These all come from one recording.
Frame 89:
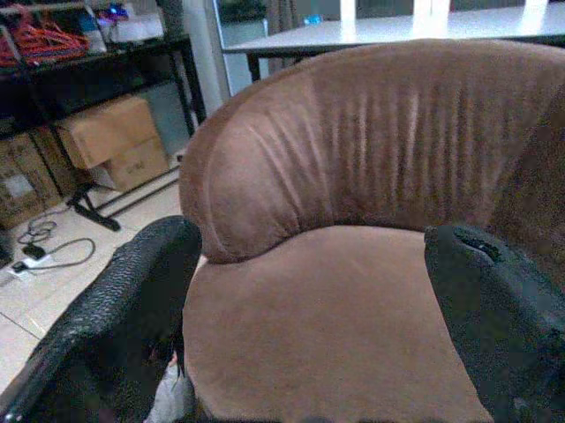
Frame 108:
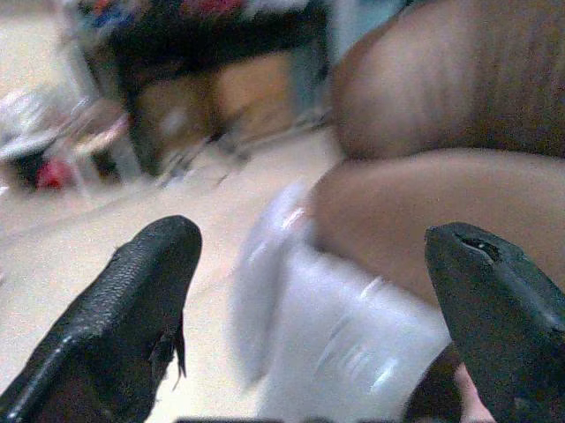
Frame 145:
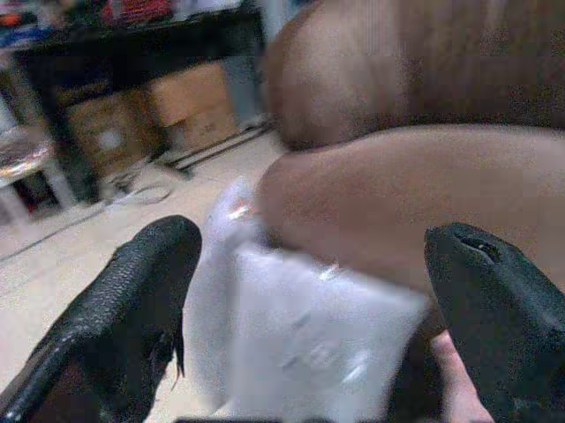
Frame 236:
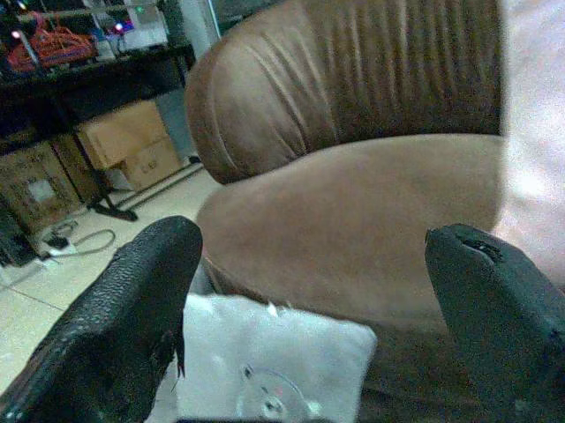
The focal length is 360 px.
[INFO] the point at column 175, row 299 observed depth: 8 cm
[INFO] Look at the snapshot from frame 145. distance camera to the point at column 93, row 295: 6 cm
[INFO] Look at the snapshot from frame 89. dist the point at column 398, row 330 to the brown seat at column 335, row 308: 10 cm
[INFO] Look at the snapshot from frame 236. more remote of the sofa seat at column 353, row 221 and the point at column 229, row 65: the point at column 229, row 65
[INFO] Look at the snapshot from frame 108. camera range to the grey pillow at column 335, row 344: 48 cm
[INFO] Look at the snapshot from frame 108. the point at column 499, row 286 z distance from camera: 7 cm
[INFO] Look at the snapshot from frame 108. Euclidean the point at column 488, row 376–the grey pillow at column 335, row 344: 44 cm
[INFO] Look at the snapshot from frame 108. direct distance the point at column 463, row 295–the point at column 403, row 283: 46 cm
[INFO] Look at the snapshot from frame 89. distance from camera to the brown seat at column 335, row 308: 58 cm
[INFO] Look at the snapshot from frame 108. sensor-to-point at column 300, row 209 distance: 72 cm
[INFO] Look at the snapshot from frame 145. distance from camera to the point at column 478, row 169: 55 cm
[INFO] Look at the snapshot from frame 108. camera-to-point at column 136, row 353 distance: 6 cm
